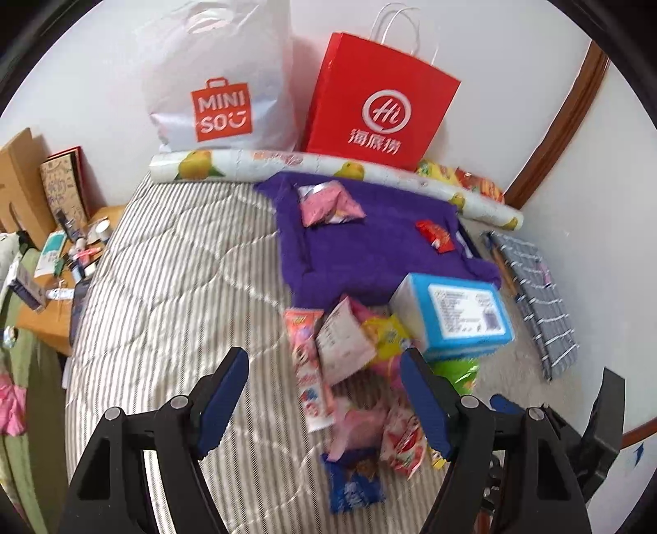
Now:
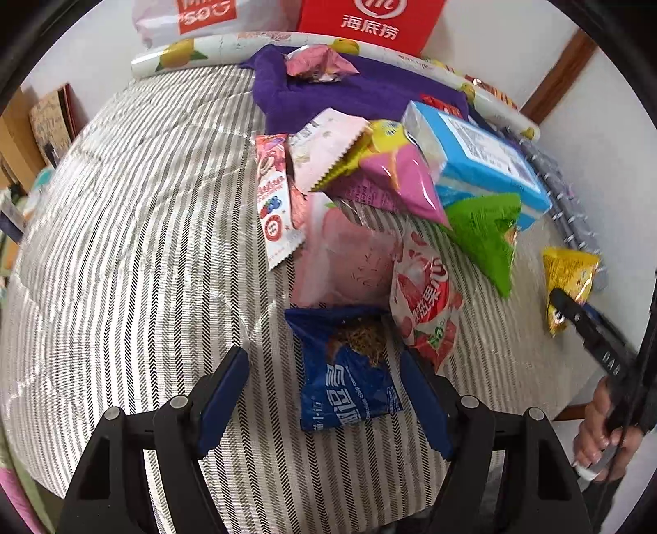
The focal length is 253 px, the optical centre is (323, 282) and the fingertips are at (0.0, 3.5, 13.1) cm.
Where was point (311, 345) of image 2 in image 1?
[336, 473]
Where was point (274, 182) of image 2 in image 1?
[310, 377]
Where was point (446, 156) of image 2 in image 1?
[428, 343]
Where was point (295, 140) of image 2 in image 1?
[322, 343]
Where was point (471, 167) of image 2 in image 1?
[445, 345]
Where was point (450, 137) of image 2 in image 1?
[433, 318]
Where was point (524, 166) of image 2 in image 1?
[495, 308]
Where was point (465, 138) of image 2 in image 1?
[445, 312]
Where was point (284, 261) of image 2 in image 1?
[319, 429]
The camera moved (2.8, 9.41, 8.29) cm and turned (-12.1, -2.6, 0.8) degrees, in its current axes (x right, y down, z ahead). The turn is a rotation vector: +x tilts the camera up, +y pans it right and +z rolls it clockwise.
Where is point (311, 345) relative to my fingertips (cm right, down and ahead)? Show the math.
Match in image 1: (336, 473)
Lens distortion: too large to triangulate
Estimated depth ≈ 12.0 cm
Right of the camera = (x - centre x) × depth / focal length = (311 - 323) × 12.0 / 253 = -0.6 cm
Down from the camera = (y - centre y) × depth / focal length = (345 - 282) × 12.0 / 253 = 3.0 cm
Offset = (right, down, depth) - fingertips = (-0.6, 3.0, 12.0) - (0.0, 3.5, 13.1) = (-0.6, -0.5, -1.1) cm
If I closed now, would that point be between the fingertips? yes
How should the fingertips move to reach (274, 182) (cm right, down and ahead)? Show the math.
Match in image 1: (310, 377)
Lens distortion: too large to triangulate
Estimated depth ≈ 13.7 cm
Right of the camera ≈ -2.9 cm
Down from the camera ≈ -5.8 cm
Offset = (right, down, depth) - fingertips = (-2.9, -5.8, 13.7) - (0.0, 3.5, 13.1) = (-2.9, -9.3, 0.6) cm
If I closed now, would that point be between the fingertips? no
